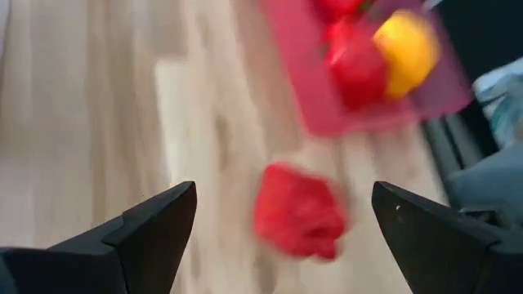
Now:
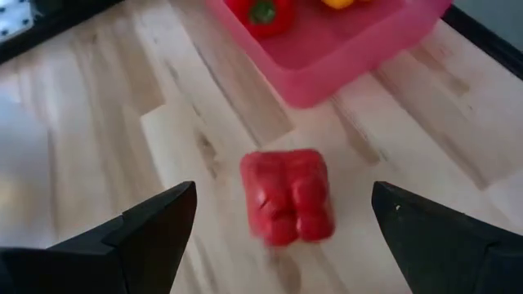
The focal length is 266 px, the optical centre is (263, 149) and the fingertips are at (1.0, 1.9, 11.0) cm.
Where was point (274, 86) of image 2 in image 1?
[302, 106]
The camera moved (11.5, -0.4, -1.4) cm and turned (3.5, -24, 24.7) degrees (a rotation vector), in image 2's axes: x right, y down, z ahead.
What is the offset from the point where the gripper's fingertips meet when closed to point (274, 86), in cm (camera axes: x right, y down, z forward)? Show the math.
Same point in image 1: (302, 106)
Lens distortion: small
With the camera's turn undone = (302, 106) rotated by (-3.5, 24, -24.7) degrees = (403, 77)
Parallax in x = 403 - 274 = 129 px
Pixels from centre = 403 - 263 = 140 px
Depth = (focal length · move right - pixels from centre · move ahead) / parallax = (266 · 11.5 - 140 · (-1.4)) / 129 = (3059 - (-196)) / 129 = 3255 / 129 = 25.2 cm
Right of the camera = (x - centre x) · depth / focal length = (274 - 263) · 25.2 / 266 = 1.0 cm
Down from the camera = (y - centre y) · depth / focal length = (86 - 149) · 25.2 / 266 = -6.0 cm
Offset = (right, down, depth) - fingertips = (1.0, -6.0, 25.2) - (1.0, 1.9, 11.0) = (0.0, -7.9, 14.2) cm
Would the fingertips close on that exact spot? no
